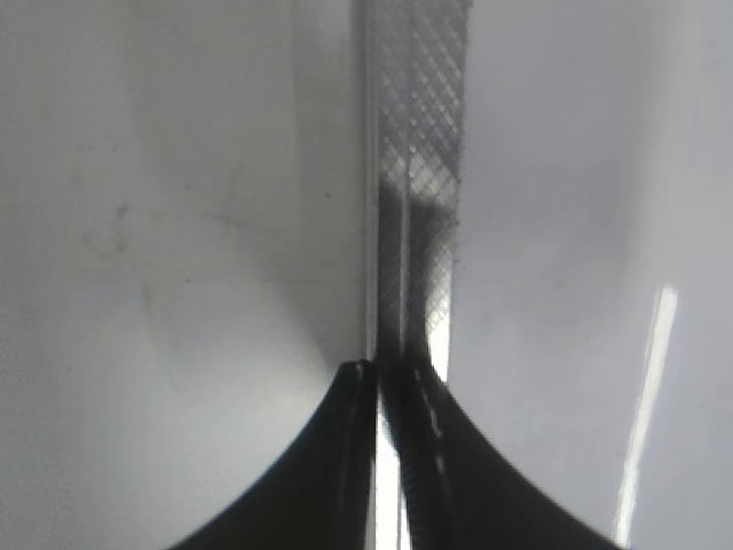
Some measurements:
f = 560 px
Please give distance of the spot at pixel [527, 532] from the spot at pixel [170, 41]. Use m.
0.091
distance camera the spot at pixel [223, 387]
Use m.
0.117
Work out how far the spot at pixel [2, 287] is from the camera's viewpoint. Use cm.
10.5
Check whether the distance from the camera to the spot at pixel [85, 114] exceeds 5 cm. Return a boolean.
True
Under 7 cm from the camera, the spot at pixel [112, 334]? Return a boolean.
False
